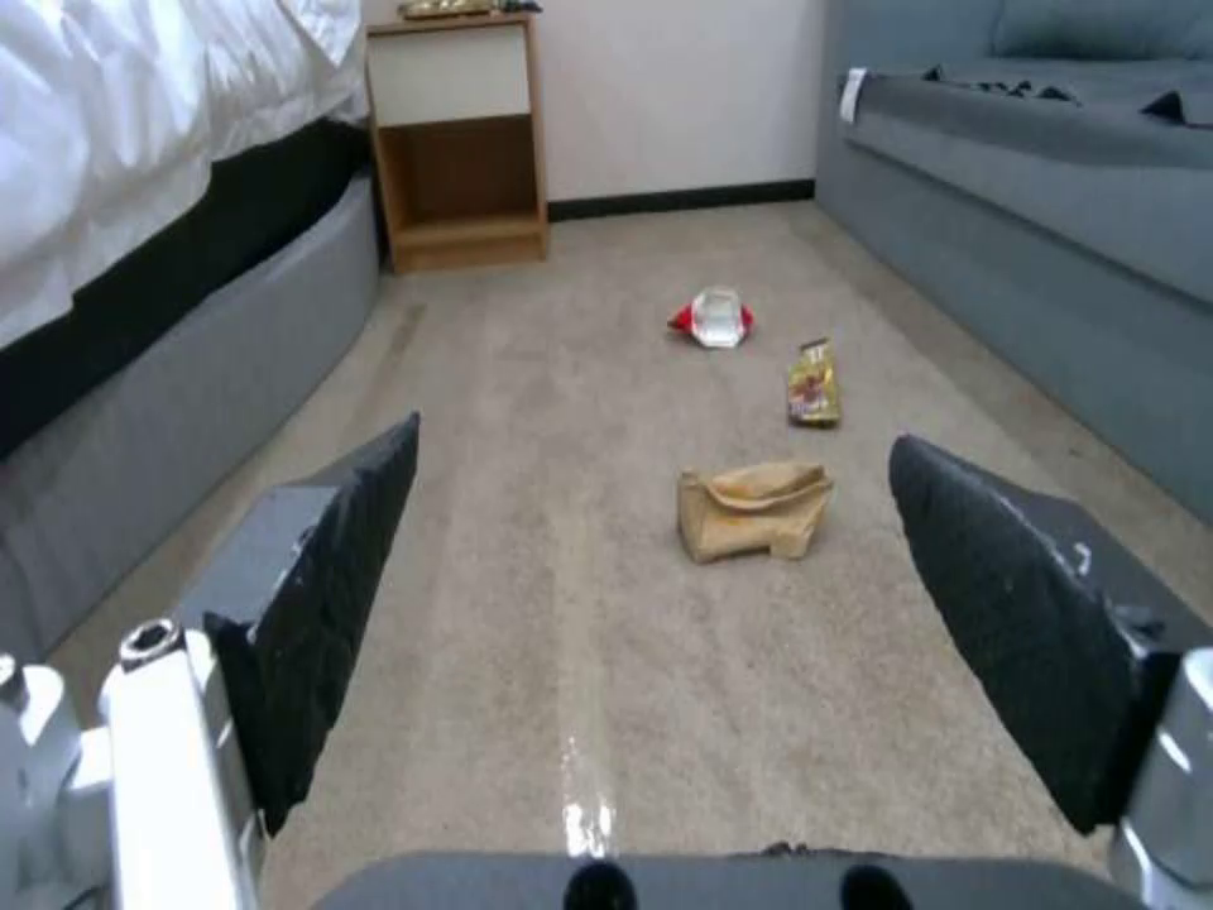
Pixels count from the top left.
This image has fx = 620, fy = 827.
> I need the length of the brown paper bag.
About 17.2 centimetres, I think.
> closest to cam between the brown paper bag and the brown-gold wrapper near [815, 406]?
The brown paper bag.
